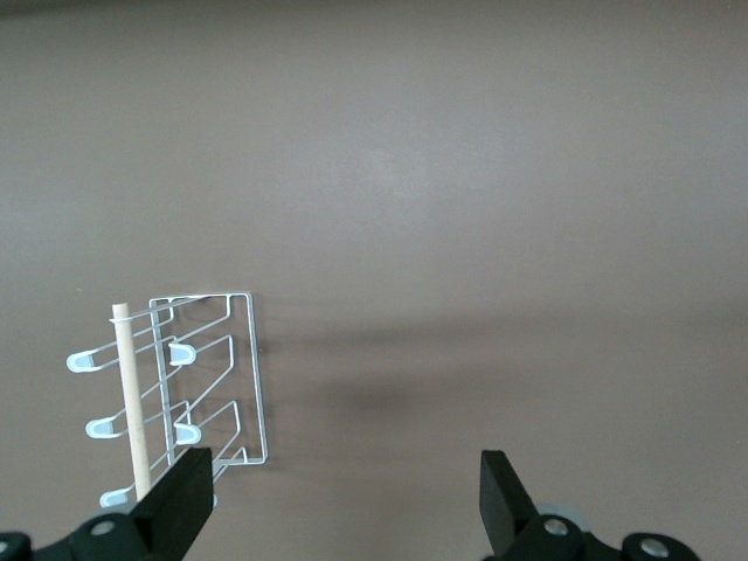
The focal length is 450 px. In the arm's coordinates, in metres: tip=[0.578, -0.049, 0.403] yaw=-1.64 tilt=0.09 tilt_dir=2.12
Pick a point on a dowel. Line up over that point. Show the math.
Dowel: at (132, 403)
Where the gripper would land: (393, 290)
Offset right in the picture ≈ -0.241 m
Offset up in the picture ≈ -0.081 m
Picture right, in the arm's axes = (cos(yaw), sin(yaw)) = (cos(-1.64), sin(-1.64)) = (-0.069, -0.998)
Picture up, in the arm's axes = (-sin(yaw), cos(yaw)) = (0.998, -0.069)
Move = offset right · picture right + offset up · picture up = -0.241 · (-0.069, -0.998) + (-0.081) · (0.998, -0.069) = (-0.064, 0.246) m
Goal = tip + move = (0.578, -0.049) + (-0.064, 0.246) = (0.514, 0.197) m
Length of the move = √((-0.064)² + 0.246²) = 0.254 m
Lined up before moving (within 0.02 m)? 0.254 ≥ 0.02, so no
